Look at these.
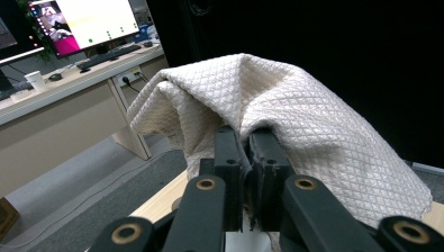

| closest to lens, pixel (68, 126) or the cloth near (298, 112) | The cloth near (298, 112). |
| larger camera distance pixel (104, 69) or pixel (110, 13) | Pixel (110, 13). |
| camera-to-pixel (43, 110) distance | 1.31 m. |
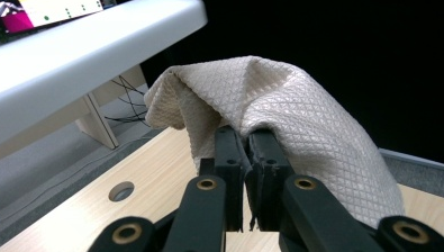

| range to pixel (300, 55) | 1.04 m. |
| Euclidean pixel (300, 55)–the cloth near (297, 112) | 1.02 m. |
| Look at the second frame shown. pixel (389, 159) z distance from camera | 1.17 m. |
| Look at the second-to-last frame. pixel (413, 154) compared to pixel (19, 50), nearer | Pixel (413, 154). |
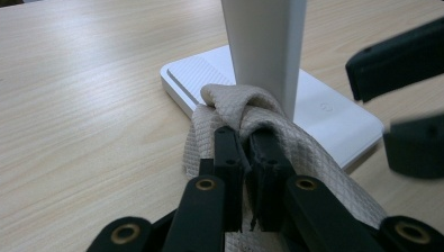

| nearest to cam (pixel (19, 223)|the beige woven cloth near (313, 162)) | The beige woven cloth near (313, 162). |
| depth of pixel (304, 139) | 0.10 m. |
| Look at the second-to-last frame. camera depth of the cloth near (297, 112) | 0.11 m. |
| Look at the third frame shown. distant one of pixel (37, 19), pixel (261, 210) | Pixel (37, 19). |
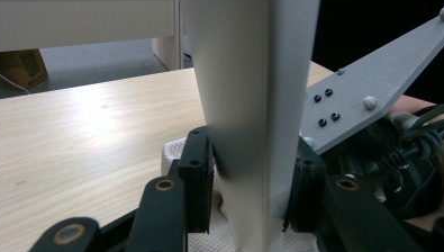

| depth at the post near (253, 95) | 0.06 m. |
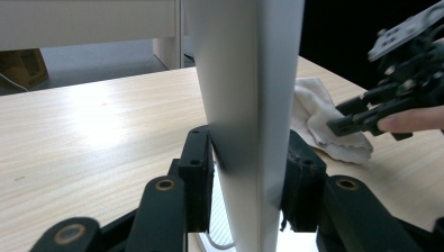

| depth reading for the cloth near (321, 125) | 0.34 m. |
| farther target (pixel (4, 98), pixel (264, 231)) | Pixel (4, 98). |
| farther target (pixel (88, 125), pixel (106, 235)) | Pixel (88, 125). |
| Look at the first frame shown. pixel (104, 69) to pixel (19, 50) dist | 0.56 m. |
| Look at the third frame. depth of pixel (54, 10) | 0.36 m. |
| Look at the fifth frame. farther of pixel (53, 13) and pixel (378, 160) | Pixel (53, 13). |
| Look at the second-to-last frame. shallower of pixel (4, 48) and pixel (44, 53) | Pixel (4, 48). |
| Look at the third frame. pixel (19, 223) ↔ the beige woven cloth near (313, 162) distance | 0.18 m. |
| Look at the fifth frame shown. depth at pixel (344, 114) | 0.34 m. |
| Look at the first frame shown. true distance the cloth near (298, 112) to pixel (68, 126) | 1.61 m. |
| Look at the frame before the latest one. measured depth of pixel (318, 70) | 0.59 m. |
